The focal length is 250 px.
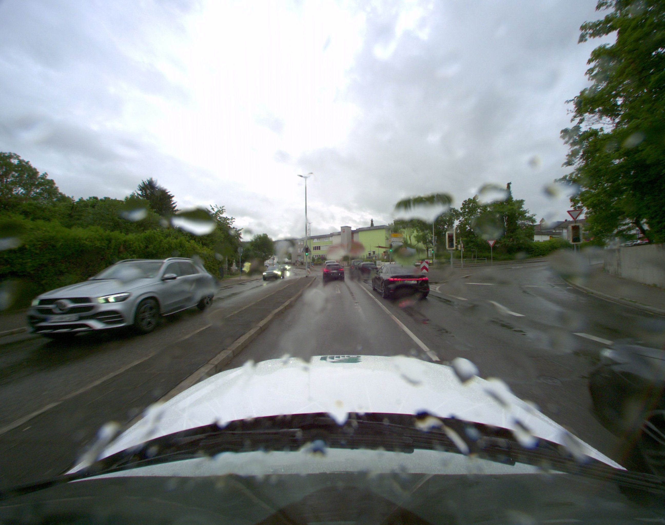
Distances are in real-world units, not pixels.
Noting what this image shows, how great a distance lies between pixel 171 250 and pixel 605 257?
29.7 metres

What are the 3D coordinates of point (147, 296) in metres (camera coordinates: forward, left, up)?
(5.80, 4.42, -0.81)

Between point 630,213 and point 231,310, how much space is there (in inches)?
858

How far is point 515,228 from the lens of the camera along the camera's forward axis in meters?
54.0

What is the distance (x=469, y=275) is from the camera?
19.4 metres

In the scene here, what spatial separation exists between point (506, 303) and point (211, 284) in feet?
34.3

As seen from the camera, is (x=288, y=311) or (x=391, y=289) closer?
(x=288, y=311)

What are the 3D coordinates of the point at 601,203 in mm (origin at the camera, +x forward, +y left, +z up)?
(17326, -18426, 3947)

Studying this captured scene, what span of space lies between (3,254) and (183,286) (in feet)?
20.0

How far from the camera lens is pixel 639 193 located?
12.9 meters

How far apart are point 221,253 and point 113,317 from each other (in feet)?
71.0

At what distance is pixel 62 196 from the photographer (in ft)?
113

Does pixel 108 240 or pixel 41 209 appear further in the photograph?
pixel 41 209

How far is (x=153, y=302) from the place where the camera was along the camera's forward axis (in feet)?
19.2

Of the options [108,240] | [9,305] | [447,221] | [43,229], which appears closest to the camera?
[9,305]

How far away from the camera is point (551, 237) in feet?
200

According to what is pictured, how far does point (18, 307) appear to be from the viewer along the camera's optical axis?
8.35 meters

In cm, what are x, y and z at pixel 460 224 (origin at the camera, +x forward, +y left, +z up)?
(5450, -2702, 799)

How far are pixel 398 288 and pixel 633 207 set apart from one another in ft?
52.7

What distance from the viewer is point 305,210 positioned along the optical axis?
82.3ft

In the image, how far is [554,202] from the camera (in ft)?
58.4

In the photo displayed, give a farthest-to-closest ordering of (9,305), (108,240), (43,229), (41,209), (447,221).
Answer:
(447,221) → (41,209) → (108,240) → (43,229) → (9,305)

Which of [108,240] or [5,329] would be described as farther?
[108,240]
